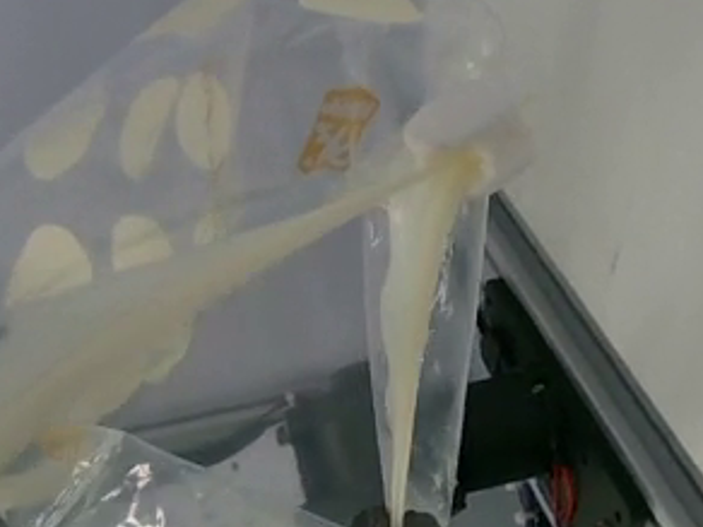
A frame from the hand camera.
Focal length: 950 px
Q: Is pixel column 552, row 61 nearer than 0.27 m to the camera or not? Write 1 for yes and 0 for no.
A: 0
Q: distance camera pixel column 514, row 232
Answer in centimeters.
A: roughly 57.5 cm
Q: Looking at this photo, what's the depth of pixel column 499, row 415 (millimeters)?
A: roughly 509 mm
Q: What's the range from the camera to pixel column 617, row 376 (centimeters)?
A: roughly 47.1 cm
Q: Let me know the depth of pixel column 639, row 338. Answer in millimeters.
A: roughly 442 mm
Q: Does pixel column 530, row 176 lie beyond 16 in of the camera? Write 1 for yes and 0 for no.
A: 1
